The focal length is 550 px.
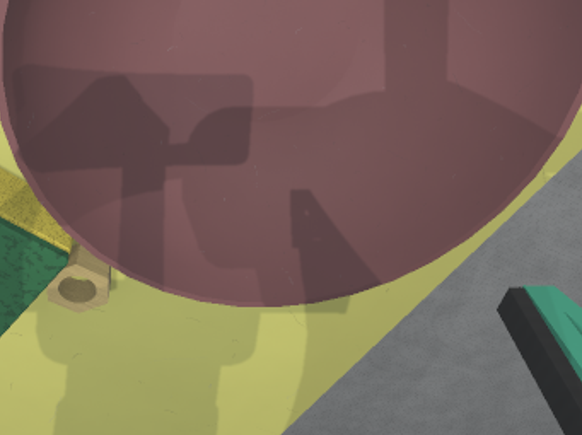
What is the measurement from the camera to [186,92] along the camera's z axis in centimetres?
23.1

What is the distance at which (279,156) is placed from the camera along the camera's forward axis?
25.5 cm

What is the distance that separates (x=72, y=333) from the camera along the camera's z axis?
0.32 m

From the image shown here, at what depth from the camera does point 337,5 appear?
221 mm

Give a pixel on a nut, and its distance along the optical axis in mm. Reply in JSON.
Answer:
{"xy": [81, 289], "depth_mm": 288}

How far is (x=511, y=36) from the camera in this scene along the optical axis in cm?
21.0

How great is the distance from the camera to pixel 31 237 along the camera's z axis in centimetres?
22.6

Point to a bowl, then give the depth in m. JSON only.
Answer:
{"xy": [301, 17], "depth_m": 0.221}
